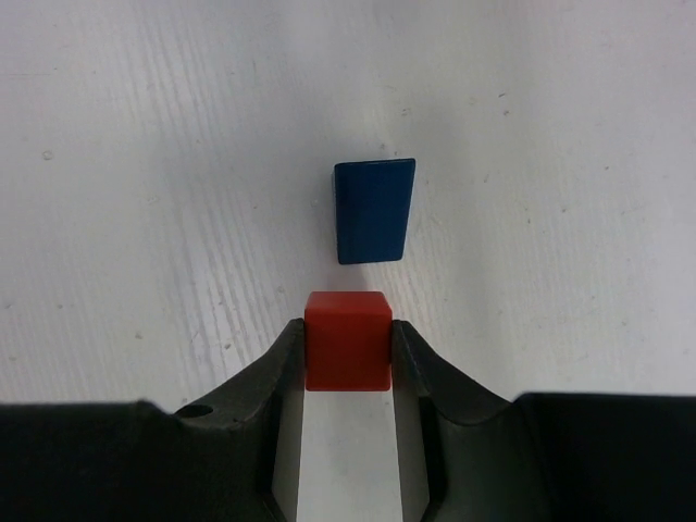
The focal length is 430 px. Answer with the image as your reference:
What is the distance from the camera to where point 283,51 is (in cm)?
16.9

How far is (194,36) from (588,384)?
0.736ft

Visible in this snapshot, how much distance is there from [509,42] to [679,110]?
0.258 ft

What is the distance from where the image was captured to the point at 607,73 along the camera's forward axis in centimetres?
17.6

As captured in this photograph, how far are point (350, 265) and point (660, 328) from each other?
143mm

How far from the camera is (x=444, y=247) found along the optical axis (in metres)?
0.182

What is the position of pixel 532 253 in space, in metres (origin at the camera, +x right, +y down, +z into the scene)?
(0.076, -0.006, 0.184)

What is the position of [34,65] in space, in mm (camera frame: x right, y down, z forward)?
(-126, -79, 165)

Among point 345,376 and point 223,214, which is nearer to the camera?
point 345,376

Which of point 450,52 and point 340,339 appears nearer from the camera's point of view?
point 340,339

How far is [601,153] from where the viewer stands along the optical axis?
18.0 centimetres

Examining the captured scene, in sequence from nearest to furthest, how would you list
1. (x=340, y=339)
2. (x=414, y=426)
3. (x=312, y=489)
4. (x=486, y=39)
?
(x=414, y=426) < (x=340, y=339) < (x=486, y=39) < (x=312, y=489)

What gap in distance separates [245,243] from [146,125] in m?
0.061

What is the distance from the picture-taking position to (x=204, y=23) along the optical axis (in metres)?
0.166

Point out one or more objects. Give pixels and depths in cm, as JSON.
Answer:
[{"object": "dark blue wedge", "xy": [375, 210], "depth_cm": 17.3}, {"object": "orange-red block", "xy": [346, 340], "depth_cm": 14.2}]

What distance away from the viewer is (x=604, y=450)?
0.032 meters

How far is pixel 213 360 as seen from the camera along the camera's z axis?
184 millimetres

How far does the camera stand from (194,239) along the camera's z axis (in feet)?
0.581
